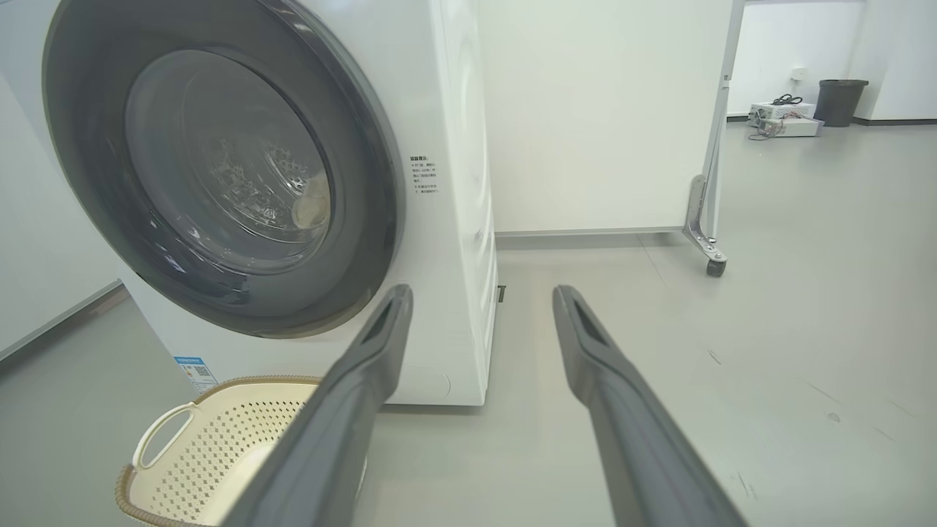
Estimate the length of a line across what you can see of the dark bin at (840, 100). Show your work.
True span ≈ 27.3 cm
Edge pixels: (837, 126), (844, 80)
Apparent span = √((844 − 837)² + (126 − 80)²) = 47 px
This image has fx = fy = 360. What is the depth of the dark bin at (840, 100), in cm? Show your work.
Depth = focal length × true span ÷ apparent span = 360 × 27.3 ÷ 47 = 209.1 cm
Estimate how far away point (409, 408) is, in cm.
68.8
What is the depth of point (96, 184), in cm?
45.9
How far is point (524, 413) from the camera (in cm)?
65.3
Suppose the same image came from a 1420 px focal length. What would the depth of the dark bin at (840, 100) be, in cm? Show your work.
Depth = focal length × true span ÷ apparent span = 1420 × 27.3 ÷ 47 = 824.8 cm
